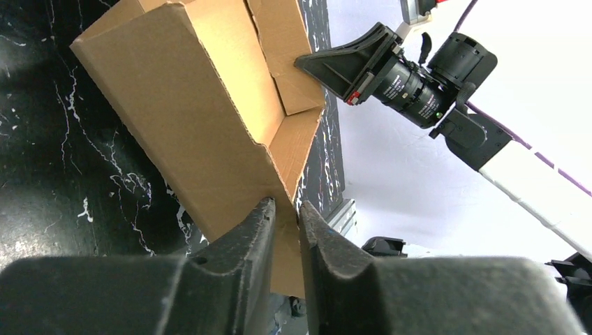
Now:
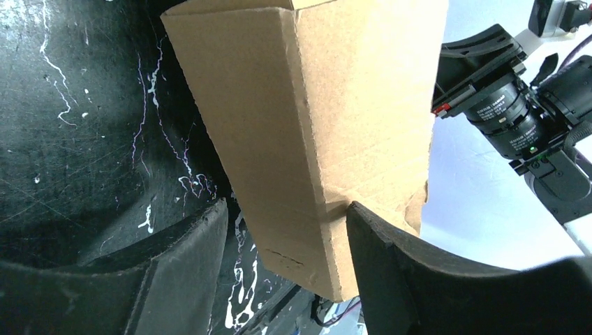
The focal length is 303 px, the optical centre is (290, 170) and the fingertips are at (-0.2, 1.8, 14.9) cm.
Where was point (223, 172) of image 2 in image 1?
[154, 171]
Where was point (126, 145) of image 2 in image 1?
[55, 150]
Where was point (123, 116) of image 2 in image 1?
[49, 128]
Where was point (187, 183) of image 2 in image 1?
[119, 180]
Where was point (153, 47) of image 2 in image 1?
[67, 75]
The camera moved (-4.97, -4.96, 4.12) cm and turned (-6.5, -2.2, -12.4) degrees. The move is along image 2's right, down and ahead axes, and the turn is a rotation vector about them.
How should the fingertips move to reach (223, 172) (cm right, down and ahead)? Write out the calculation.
Match in image 1: (154, 171)
Lens distortion: small
Corrected for the turn = (154, 171) rotated by (6.5, 2.2, 12.4) degrees = (173, 109)
Shift in y = 109 - 172 = -63 px
Pixels from centre = 109 - 170 = -61 px
Depth = (focal length * move down - pixels from centre * move ahead) / shift = (303 * (-4.96) - (-61) * 4.12) / (-63) = (-1502.88 - (-251.32)) / (-63) = -1251.56 / (-63) = 19.9 cm
Right of the camera = (x - centre x) * depth / focal length = (223 - 290) * 19.9 / 303 = -4.4 cm
Down from the camera = (y - centre y) * depth / focal length = (172 - 170) * 19.9 / 303 = 0.1 cm
Offset = (right, down, depth) - fingertips = (-4.4, 0.1, 19.9) - (-0.2, 1.8, 14.9) = (-4.2, -1.7, 5.0) cm
Between the fingers? no
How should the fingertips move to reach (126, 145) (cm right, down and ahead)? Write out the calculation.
Match in image 1: (55, 150)
Lens distortion: small
Corrected for the turn = (55, 150) rotated by (6.5, 2.2, 12.4) degrees = (81, 68)
Shift in y = 68 - 145 = -77 px
Pixels from centre = 68 - 170 = -102 px
Depth = (focal length * move down - pixels from centre * move ahead) / shift = (303 * (-4.96) - (-102) * 4.12) / (-77) = (-1502.88 - (-420.24)) / (-77) = -1082.64 / (-77) = 14.1 cm
Right of the camera = (x - centre x) * depth / focal length = (126 - 290) * 14.1 / 303 = -7.6 cm
Down from the camera = (y - centre y) * depth / focal length = (145 - 170) * 14.1 / 303 = -1.2 cm
Offset = (right, down, depth) - fingertips = (-7.6, -1.2, 14.1) - (-0.2, 1.8, 14.9) = (-7.4, -3.0, -0.8) cm
Between the fingers? no
